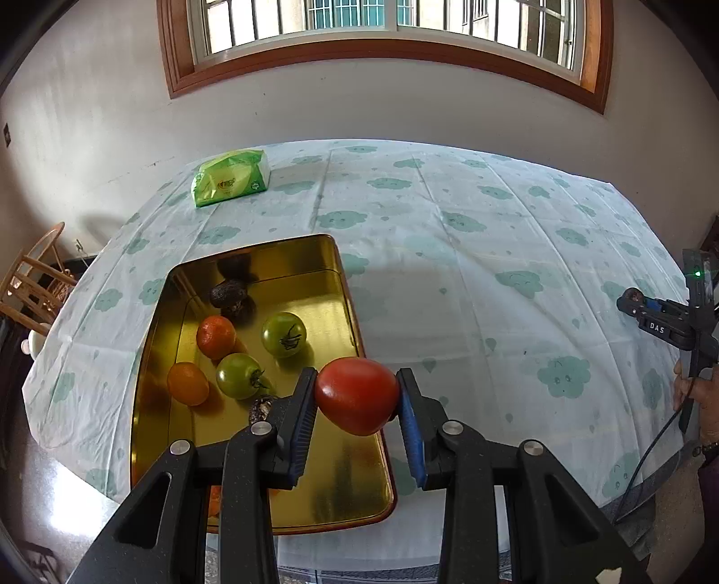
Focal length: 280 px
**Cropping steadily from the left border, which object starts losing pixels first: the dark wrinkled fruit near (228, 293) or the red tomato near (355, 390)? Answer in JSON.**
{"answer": "the dark wrinkled fruit"}

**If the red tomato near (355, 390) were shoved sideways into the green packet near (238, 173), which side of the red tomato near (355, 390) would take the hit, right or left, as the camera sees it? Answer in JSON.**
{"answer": "left"}

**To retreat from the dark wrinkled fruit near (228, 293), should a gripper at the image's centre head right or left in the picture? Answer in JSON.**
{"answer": "right"}

